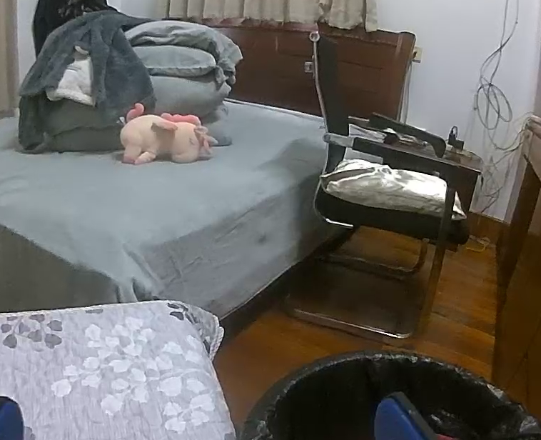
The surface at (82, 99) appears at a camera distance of 139.4 cm.
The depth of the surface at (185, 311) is 58.6 cm.
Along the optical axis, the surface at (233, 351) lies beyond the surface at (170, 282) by 33.4 cm.
